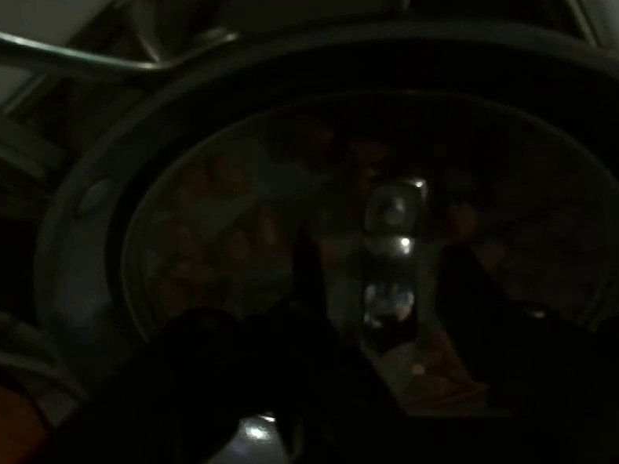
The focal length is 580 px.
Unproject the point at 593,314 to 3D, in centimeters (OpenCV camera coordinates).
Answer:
(9.5, 2.8, 20.1)

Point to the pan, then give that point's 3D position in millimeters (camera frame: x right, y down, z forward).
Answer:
[71, 288], at (-72, 17, 169)

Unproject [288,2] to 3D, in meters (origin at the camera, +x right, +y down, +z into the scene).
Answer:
(-0.007, -0.077, 0.192)

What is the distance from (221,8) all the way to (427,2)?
0.068 m

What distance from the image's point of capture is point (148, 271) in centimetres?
19.0

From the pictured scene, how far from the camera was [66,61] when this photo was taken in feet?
0.375

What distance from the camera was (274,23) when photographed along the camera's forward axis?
19.7cm

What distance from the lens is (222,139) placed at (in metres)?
0.158

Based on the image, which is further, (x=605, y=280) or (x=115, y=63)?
(x=605, y=280)

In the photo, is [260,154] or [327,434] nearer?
[327,434]

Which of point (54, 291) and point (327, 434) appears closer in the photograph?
point (327, 434)

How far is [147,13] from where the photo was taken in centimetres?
17.3

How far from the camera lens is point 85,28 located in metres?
0.194

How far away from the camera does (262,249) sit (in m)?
0.189

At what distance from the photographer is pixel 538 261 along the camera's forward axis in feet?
0.631

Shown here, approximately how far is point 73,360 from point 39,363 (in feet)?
0.249

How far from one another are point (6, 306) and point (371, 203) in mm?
164

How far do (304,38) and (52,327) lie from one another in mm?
116
